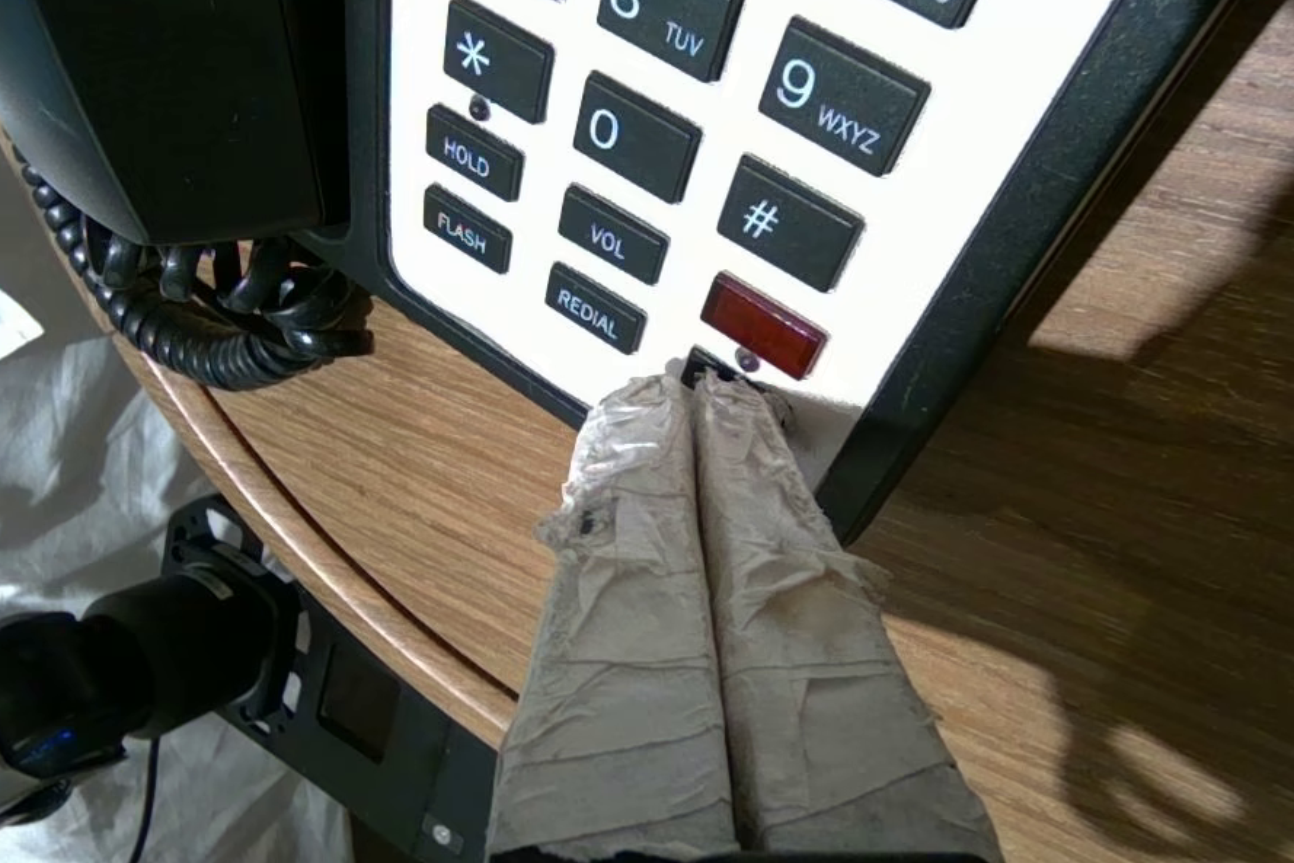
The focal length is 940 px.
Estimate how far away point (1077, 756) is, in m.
0.15
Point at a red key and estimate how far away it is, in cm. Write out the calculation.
Pixel: (766, 328)
Edges: (708, 294), (817, 360)
Size in the image = √((817 − 708)² + (360 − 294)²) = 127 px
Real size ≈ 1.5 cm
Depth = focal length × real size ÷ size in the image = 940 × 1.5 ÷ 127 = 11.1 cm
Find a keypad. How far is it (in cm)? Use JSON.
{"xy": [689, 109], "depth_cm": 9.8}
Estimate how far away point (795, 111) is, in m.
0.09
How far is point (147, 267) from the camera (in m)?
0.23
